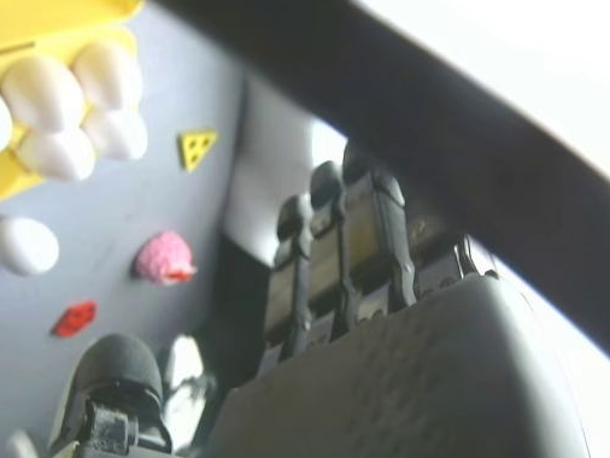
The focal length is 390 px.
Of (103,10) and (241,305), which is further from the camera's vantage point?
(241,305)

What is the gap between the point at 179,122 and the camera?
1.237 ft

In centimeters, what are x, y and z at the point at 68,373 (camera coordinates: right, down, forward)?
(-30.7, 18.7, 48.5)

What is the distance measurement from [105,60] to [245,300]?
0.582 m

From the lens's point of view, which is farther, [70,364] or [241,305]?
[241,305]

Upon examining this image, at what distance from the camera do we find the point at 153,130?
354mm

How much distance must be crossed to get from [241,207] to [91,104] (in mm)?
326

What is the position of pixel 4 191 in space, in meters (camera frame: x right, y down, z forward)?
(-0.184, -0.023, 0.236)

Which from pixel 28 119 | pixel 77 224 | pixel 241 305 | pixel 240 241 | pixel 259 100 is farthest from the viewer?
pixel 241 305

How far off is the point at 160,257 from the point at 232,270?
272 mm

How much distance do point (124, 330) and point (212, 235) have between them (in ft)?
0.615

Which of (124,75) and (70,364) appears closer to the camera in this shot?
(124,75)

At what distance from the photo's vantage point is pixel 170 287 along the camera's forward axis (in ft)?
1.922

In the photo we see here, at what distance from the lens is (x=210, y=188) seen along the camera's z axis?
1.659 ft

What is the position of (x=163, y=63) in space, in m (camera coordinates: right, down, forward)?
(-0.112, -0.130, 0.319)

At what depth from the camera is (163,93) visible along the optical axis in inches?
13.26

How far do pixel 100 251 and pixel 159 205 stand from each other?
7.8cm

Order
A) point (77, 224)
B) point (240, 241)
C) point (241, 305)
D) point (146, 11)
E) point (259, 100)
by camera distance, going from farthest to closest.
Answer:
point (241, 305) → point (240, 241) → point (259, 100) → point (77, 224) → point (146, 11)

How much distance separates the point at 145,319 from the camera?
1.921 feet

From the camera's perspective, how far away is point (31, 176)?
0.246m

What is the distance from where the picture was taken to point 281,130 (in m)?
0.445

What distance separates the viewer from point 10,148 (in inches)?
9.19

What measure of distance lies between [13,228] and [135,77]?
0.140 meters
